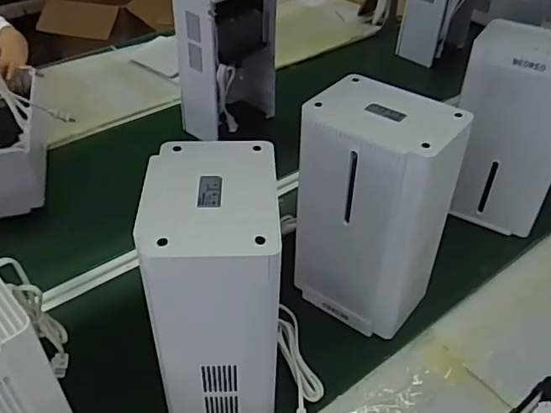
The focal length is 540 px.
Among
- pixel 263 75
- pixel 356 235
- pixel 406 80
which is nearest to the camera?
pixel 356 235

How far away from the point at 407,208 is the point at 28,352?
0.460 meters

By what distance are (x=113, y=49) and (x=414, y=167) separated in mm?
1218

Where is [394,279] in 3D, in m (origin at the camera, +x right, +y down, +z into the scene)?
(0.167, 0.102, 0.758)

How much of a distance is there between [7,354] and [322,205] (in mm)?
461

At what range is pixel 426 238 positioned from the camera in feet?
2.524

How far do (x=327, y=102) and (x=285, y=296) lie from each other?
35.4 centimetres

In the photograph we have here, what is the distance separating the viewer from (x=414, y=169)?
0.648 meters

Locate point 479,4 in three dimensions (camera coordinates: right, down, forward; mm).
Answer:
(638, -633, 1691)

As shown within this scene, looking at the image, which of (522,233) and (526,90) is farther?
(522,233)

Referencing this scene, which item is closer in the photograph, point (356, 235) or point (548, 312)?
point (356, 235)

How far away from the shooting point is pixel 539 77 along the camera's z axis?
0.851 metres

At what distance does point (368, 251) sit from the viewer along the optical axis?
2.464 feet

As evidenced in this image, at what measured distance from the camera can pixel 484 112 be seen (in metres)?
0.951

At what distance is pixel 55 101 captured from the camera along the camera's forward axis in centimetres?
132.5

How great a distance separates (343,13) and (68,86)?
934 millimetres

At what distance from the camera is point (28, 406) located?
1.557 feet

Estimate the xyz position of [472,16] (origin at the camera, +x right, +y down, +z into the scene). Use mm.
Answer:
(599, -579, 1642)

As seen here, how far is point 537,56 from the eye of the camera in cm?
86.1

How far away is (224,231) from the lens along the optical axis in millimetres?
528

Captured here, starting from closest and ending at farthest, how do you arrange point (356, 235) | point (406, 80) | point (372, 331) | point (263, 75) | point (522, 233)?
point (356, 235) < point (372, 331) < point (522, 233) < point (263, 75) < point (406, 80)

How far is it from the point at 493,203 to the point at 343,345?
0.415 metres

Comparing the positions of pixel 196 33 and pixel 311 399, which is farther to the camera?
pixel 196 33
